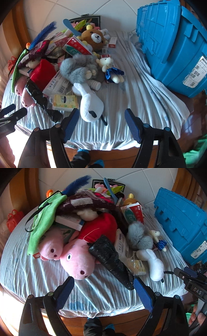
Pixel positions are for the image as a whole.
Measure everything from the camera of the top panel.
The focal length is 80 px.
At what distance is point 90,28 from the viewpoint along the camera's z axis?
32.4cm

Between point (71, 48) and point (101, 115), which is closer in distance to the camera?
point (101, 115)

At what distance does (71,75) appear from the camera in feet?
0.746

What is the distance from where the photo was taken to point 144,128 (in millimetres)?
67

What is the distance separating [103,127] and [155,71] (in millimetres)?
263

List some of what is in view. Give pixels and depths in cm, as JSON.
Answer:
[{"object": "wrinkled pale blue cloth", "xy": [129, 80], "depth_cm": 28.6}]

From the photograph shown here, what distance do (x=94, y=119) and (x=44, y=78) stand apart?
0.736ft

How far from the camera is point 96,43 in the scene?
326 millimetres

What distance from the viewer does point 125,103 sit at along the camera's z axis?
0.779ft

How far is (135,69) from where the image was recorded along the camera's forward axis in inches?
12.27

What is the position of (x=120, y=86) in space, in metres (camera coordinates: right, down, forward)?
(0.065, -0.005, 0.274)

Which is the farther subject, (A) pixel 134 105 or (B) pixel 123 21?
(B) pixel 123 21

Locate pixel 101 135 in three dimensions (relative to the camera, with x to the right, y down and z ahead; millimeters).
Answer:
(-1, 126, 185)

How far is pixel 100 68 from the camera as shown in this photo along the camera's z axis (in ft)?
0.957

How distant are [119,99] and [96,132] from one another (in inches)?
4.73

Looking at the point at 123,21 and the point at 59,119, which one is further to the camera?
the point at 123,21

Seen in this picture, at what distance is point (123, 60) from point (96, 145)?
36.0 centimetres

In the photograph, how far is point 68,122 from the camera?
0.254 ft
